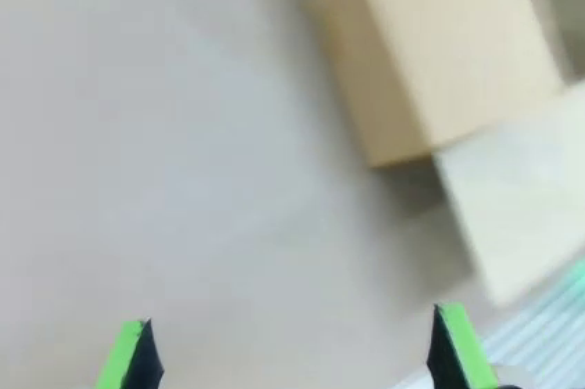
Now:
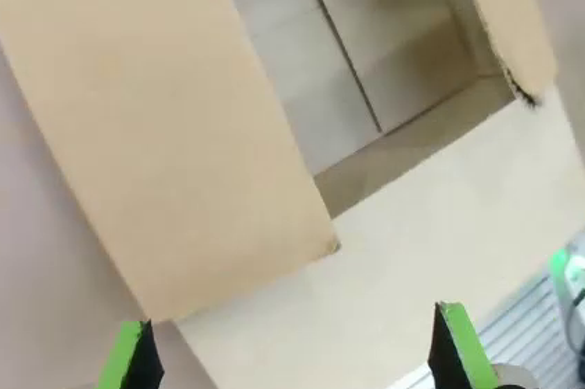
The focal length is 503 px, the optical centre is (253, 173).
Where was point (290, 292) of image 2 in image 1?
[511, 153]
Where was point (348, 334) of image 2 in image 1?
[546, 199]
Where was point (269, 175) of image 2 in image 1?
[519, 34]
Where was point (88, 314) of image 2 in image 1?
[312, 200]
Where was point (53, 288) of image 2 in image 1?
[285, 169]
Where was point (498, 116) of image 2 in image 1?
out of view
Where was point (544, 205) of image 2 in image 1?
out of view
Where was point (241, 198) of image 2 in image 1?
[503, 47]
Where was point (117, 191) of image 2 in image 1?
[417, 33]
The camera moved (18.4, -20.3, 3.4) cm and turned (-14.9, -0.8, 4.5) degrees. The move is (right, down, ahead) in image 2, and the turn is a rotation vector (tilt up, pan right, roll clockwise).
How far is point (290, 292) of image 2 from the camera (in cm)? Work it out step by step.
Same point in image 1: (511, 153)
Lens distortion: too large to triangulate
Depth ~ 31.4 cm
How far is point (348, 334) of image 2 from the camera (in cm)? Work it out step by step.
Same point in image 1: (546, 199)
Lens distortion: too large to triangulate
Depth ~ 32.6 cm
